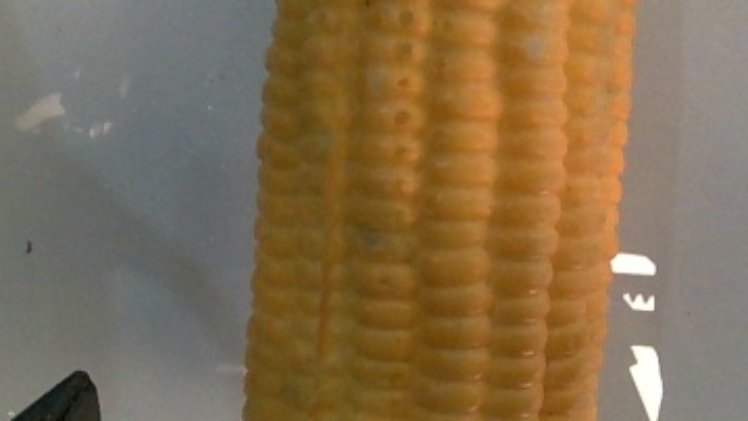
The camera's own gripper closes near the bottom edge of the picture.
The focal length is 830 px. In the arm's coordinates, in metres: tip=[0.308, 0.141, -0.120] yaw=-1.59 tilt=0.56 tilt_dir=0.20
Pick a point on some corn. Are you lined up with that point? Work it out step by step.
Corn: at (446, 88)
Going straight down, the gripper lands at: (436, 408)
Offset right in the picture ≈ 0.001 m
Offset up in the picture ≈ 0.038 m
Picture right, in the arm's axes = (cos(yaw), sin(yaw)) = (cos(-1.59), sin(-1.59)) = (-0.019, -1.000)
Picture up, in the arm's axes = (-sin(yaw), cos(yaw)) = (1.000, -0.019)
Move = offset right · picture right + offset up · picture up = 0.001 · (-0.019, -1.000) + 0.038 · (1.000, -0.019) = (0.038, -0.002) m
Target = tip + move = (0.308, 0.141) + (0.038, -0.002) = (0.346, 0.139) m
Distance to move = √(0.038² + (-0.002)²) = 0.038 m
Lined up (within 0.02 m)? 0.038 ≥ 0.02, so no
